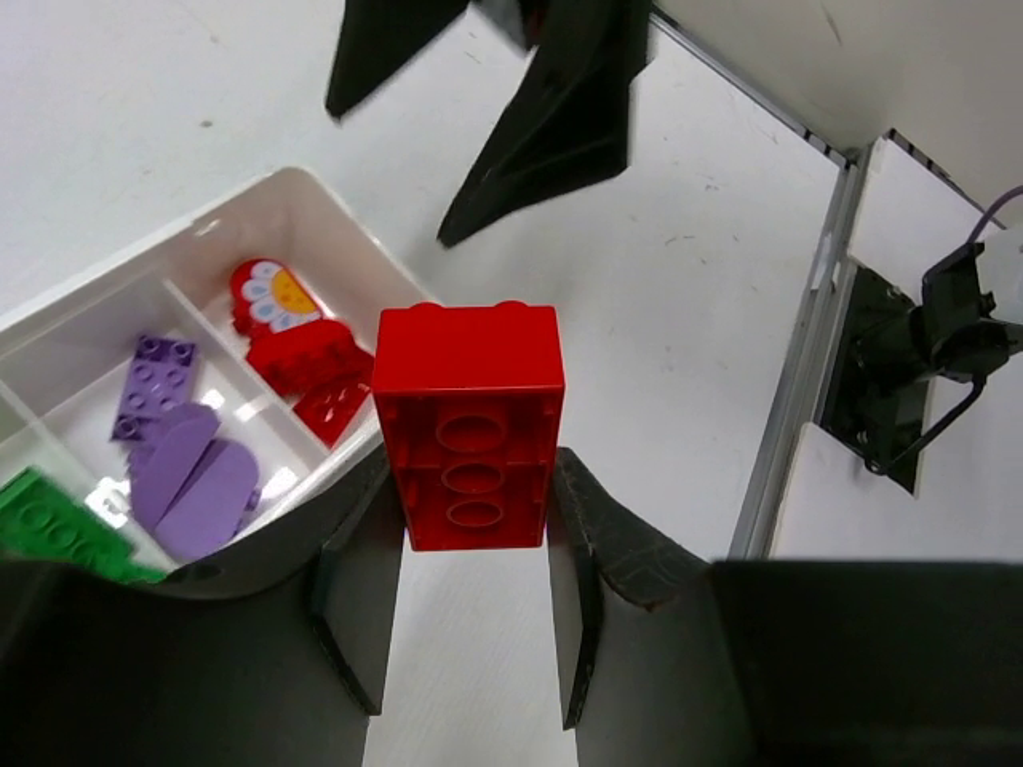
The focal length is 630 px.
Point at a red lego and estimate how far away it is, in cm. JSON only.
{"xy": [467, 379], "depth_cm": 10.5}
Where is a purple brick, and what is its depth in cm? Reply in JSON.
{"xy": [165, 363], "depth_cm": 35.0}
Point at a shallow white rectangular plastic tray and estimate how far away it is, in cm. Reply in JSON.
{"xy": [66, 342], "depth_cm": 30.4}
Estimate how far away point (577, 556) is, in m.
0.084
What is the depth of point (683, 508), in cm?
47.0
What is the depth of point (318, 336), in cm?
35.4
